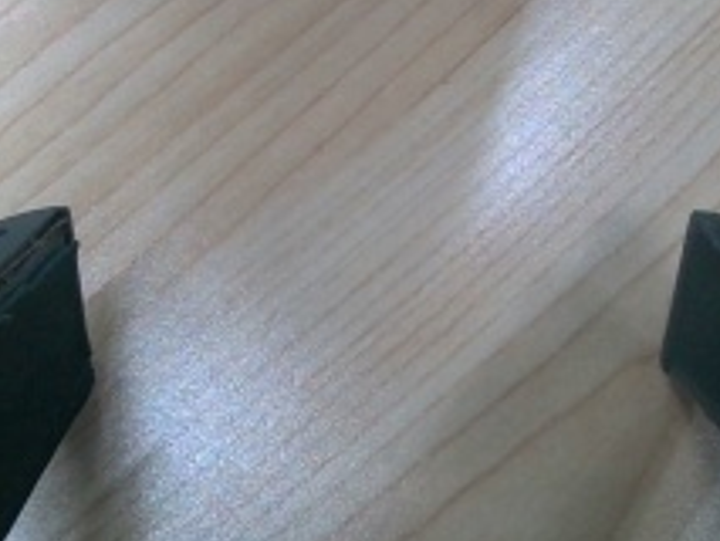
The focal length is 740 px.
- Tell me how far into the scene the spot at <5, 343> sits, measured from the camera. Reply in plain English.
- Maybe 7.2 centimeters.
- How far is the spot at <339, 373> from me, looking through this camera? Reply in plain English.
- Estimated at 10.2 centimeters.
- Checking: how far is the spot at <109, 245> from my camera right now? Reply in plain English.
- Looks like 10.7 centimeters.
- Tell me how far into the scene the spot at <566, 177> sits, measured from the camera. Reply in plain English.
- Depth: 11.7 centimeters.
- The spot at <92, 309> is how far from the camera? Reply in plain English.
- Approximately 10.3 centimeters.
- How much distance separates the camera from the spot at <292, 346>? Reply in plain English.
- Depth: 10.3 centimeters.
